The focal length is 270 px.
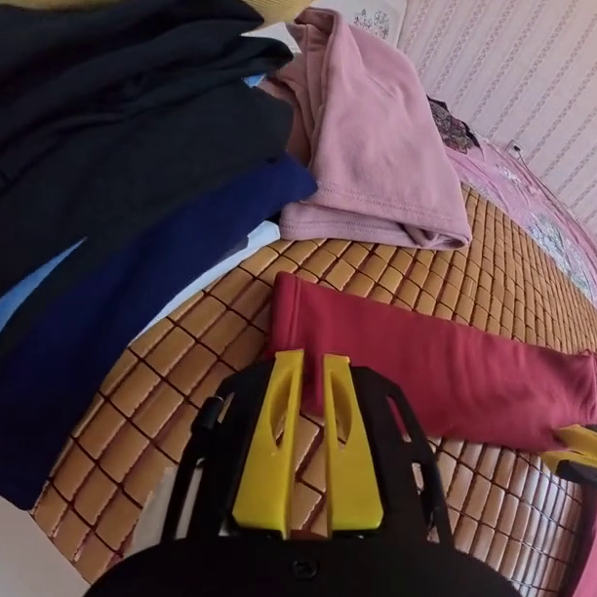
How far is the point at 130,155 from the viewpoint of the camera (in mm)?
81

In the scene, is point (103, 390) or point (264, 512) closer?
point (264, 512)

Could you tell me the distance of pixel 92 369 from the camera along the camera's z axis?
122 mm

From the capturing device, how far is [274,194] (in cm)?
15.7

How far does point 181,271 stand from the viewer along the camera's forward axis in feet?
0.45

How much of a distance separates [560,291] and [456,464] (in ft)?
1.54

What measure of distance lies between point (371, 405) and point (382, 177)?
201 mm

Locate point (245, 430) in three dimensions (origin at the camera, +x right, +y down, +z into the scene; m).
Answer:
(-0.017, 0.039, 0.076)

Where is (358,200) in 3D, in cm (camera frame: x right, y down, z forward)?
(4.7, -8.0, 21.3)

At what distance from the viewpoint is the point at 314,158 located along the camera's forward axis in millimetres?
195

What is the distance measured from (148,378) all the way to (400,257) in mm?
252

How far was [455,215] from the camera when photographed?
25.6 cm

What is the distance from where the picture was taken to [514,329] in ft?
0.89

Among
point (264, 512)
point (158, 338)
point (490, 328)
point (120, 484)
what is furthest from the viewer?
point (490, 328)

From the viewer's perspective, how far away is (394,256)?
274 millimetres

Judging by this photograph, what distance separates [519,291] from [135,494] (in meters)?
0.47

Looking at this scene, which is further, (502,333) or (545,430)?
(502,333)

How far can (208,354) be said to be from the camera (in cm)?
17.4

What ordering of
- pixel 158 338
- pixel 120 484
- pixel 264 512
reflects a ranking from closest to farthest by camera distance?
pixel 264 512
pixel 120 484
pixel 158 338

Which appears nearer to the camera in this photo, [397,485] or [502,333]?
[397,485]

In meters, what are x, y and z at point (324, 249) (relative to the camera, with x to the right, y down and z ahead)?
(0.023, -0.045, 0.252)

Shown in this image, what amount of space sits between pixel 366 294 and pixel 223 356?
0.13 metres

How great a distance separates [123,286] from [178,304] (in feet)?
0.20
